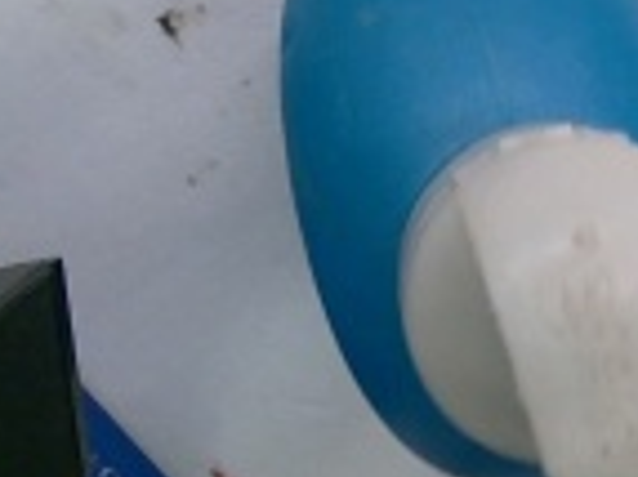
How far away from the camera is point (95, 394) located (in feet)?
0.96

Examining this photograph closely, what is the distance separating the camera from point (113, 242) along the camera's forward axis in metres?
0.28

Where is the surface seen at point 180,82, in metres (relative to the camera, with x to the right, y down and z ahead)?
(-0.037, -0.043, 0.276)

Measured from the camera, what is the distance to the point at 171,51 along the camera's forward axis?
10.81 inches

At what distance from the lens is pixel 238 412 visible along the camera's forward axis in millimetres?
294

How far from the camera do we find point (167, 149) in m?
0.28

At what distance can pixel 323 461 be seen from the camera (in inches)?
11.67

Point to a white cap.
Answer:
(577,314)

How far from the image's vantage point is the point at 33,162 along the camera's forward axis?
282 millimetres

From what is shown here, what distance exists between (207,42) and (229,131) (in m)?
0.03

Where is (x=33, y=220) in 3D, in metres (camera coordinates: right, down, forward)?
(-0.079, -0.005, 0.285)

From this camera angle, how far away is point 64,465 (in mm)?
104

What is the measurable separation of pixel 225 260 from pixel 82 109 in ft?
0.19
